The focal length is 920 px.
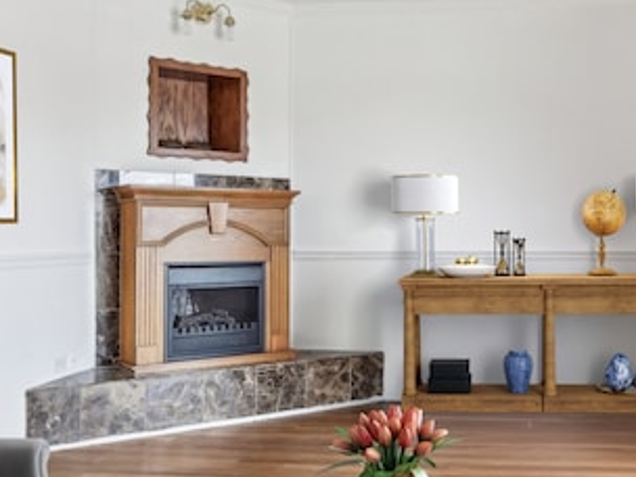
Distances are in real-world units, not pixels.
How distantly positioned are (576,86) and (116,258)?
3217mm

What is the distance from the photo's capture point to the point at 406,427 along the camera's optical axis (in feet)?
7.43

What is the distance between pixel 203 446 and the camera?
16.8ft

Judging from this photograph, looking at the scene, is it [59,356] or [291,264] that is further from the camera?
[291,264]

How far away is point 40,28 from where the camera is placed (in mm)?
5221

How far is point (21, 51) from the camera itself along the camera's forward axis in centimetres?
505

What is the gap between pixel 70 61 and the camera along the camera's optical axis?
551cm

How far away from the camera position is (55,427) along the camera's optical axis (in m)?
5.16

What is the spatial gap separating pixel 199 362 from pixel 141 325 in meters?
0.43

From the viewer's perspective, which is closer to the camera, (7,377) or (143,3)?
(7,377)

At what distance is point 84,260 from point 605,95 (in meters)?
3.54

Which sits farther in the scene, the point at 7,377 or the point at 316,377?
the point at 316,377

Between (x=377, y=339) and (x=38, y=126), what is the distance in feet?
8.52

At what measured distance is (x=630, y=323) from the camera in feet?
19.7

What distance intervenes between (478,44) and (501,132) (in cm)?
63

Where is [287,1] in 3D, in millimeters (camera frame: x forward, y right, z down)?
(6398, -200, -1637)

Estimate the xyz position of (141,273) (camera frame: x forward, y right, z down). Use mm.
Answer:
(5635, -1030, 202)

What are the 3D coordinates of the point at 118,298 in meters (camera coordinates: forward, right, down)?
(5.79, -1.19, 0.36)

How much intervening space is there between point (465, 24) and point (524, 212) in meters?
1.37

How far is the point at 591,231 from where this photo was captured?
19.9 ft

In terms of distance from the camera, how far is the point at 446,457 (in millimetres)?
4669
